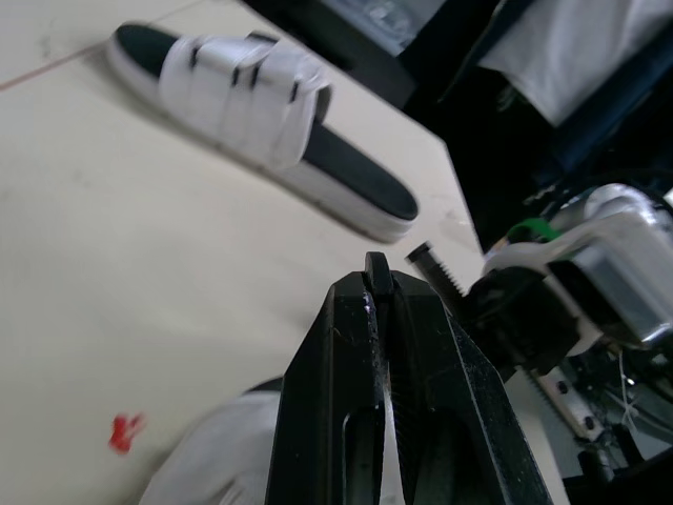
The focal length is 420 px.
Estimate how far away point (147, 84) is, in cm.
26.8
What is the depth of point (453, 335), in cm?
7.1
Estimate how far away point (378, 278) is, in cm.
9.0
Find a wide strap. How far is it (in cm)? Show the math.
Location: (250, 94)
Edges: (171, 50), (311, 124)
Apparent span = √((311 − 171)² + (124 − 50)²) = 158 px
Actual span ≈ 10.1 cm
Distance = focal length × actual span ÷ apparent span = 420 × 10.1 ÷ 158 = 26.8 cm
